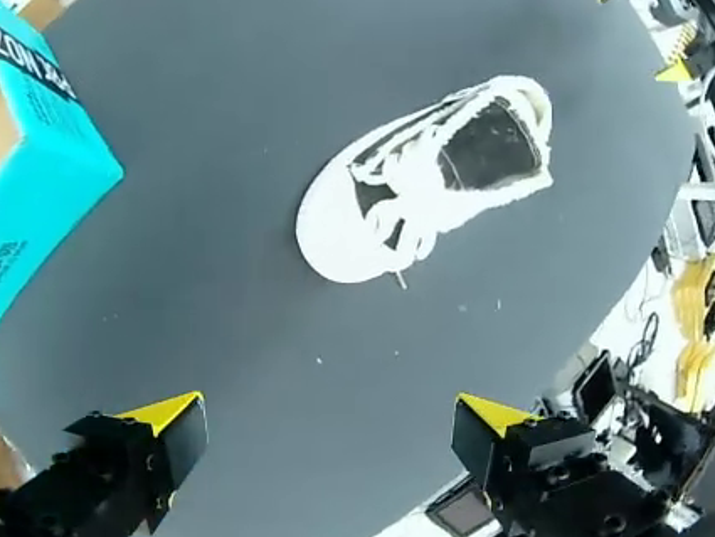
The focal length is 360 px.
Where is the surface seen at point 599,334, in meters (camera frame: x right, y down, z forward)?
(1.179, 0.308, 1.412)

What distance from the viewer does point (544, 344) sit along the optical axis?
362 millimetres

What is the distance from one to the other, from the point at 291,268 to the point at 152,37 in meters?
0.26

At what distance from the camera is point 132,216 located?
0.26m

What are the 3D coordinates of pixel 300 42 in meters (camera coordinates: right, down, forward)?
(-0.047, -0.202, 0.269)

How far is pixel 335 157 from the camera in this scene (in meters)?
0.29

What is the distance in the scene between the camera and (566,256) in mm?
356

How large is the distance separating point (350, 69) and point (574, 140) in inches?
10.65

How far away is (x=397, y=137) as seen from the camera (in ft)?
0.81

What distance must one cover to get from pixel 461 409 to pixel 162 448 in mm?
88

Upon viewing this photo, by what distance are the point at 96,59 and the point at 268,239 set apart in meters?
0.25

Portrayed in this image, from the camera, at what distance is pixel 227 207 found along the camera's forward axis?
0.27m

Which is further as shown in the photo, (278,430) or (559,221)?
(559,221)

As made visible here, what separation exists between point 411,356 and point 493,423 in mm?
242

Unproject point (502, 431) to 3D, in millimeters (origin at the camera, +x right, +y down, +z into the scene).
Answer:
(38, 42, 81)

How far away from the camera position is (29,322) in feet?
0.77

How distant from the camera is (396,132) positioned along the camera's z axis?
0.26 m

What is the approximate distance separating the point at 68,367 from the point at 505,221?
1.497ft

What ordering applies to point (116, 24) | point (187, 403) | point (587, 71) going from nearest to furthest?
1. point (187, 403)
2. point (116, 24)
3. point (587, 71)

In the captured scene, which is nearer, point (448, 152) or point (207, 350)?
point (448, 152)

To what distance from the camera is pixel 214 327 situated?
0.28 metres

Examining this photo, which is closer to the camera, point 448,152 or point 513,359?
point 448,152

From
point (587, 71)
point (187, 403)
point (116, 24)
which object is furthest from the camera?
point (587, 71)
